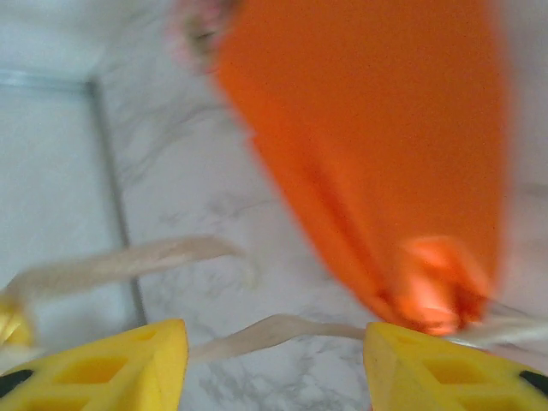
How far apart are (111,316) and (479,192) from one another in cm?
69.2

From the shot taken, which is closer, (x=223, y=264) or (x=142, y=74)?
(x=223, y=264)

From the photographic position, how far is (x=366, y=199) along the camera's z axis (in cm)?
17.4

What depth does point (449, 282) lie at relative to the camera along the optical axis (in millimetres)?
176

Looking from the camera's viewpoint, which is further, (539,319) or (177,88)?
(177,88)

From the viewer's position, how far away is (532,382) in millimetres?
61

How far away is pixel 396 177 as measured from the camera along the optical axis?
0.566 ft

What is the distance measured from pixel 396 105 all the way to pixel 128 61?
511 mm

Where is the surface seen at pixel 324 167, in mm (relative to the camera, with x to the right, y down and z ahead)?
(29, -23, 194)

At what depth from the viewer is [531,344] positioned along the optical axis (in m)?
0.20

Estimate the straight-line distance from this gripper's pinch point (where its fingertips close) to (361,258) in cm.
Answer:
11.9

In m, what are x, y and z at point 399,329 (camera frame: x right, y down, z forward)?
(0.031, 0.030, 0.084)

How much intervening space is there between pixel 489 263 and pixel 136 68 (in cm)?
54.6

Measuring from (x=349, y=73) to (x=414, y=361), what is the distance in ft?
0.53

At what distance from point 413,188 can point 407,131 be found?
3.1 cm

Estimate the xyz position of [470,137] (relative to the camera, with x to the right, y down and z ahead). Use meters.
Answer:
(0.101, -0.036, 0.171)

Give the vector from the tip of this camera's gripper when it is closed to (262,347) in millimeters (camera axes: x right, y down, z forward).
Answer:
(-14, 127, 301)

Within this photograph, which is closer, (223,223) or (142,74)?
(223,223)

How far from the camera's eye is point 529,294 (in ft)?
0.66

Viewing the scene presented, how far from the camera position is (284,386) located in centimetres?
37.3

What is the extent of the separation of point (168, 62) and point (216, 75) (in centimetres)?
27.6

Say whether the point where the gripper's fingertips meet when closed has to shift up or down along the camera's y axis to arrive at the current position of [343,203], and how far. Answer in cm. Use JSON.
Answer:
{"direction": "up", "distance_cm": 3.9}

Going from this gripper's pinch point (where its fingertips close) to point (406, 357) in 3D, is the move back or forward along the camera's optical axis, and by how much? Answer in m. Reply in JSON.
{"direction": "back", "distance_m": 0.024}

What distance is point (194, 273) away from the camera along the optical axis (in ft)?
1.59

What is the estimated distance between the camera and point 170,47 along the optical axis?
0.45 m

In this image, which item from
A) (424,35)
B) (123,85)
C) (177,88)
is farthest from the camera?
(123,85)

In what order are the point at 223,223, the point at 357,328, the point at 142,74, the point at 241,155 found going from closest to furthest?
the point at 357,328 < the point at 241,155 < the point at 223,223 < the point at 142,74
